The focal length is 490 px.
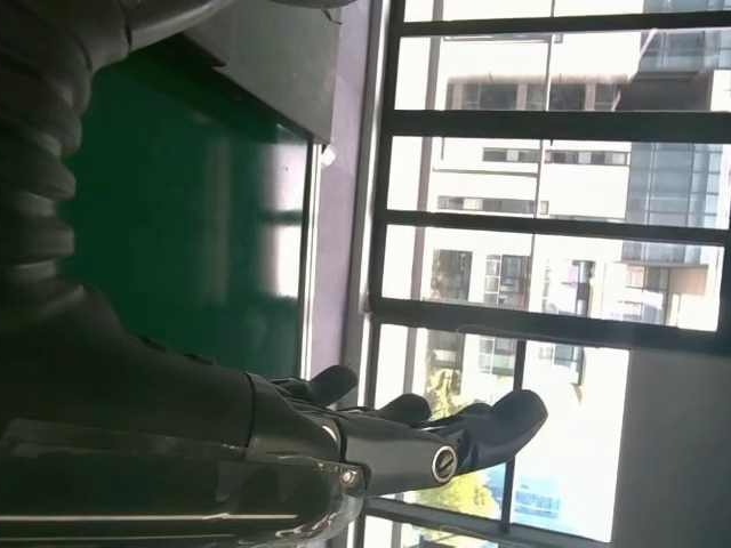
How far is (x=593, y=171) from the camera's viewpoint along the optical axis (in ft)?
8.17

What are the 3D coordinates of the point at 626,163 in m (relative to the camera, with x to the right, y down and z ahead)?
(1.350, -0.571, 2.421)

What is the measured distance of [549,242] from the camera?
2.58 m

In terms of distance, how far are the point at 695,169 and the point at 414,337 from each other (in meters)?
1.71

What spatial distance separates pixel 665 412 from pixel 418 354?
130.5 cm

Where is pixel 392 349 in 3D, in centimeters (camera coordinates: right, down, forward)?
(16.7, 45.1, 291.4)

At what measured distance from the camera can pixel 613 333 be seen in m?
2.39

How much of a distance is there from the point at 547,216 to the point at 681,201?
65.1 cm

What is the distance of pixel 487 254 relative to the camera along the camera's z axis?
8.913 ft

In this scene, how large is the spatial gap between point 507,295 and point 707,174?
115.1cm

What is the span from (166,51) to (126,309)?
278 mm

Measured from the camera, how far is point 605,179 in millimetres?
2465

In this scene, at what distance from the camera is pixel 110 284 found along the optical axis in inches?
20.32

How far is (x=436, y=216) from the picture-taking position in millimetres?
2830

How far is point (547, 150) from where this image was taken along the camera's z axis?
2.59m

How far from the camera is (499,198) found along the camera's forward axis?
8.843 feet

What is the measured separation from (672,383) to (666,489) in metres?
0.49

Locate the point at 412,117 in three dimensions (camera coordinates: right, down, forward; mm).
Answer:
(280, -905, 2830)
